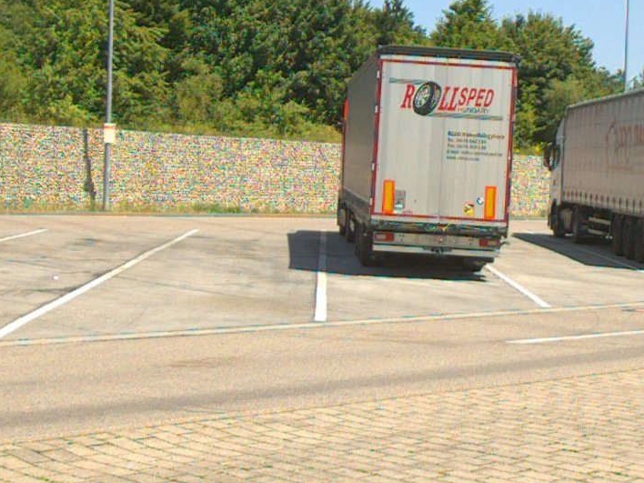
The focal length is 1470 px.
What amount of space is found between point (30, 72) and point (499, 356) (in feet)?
126

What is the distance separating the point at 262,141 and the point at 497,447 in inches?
1808

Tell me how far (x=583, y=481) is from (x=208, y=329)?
10.2m

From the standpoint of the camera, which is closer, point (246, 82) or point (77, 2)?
point (77, 2)

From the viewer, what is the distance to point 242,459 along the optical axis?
7.87 meters

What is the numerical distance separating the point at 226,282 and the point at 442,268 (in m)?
6.74

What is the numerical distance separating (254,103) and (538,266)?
86.8ft

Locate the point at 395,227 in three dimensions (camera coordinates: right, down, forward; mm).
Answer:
(1340, -237, 26686)

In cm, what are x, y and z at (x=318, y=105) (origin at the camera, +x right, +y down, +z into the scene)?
(-12, -524, 5903)

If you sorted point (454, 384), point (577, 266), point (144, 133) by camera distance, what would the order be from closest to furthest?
1. point (454, 384)
2. point (577, 266)
3. point (144, 133)

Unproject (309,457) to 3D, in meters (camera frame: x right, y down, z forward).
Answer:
(-0.07, 1.12, 7.97)

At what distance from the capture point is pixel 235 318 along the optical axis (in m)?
18.7

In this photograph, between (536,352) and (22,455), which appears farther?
(536,352)

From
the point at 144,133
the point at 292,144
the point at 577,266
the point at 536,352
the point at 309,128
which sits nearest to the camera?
the point at 536,352

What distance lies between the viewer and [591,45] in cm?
7296

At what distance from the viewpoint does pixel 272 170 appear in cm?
5412

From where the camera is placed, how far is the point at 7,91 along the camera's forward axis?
48421mm

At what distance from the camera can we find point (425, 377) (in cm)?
1247

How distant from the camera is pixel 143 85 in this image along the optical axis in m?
52.4

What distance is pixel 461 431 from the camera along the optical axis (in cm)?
892

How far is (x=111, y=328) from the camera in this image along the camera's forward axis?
17.1m

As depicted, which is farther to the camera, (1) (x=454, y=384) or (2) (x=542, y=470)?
(1) (x=454, y=384)

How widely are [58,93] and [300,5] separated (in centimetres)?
1246
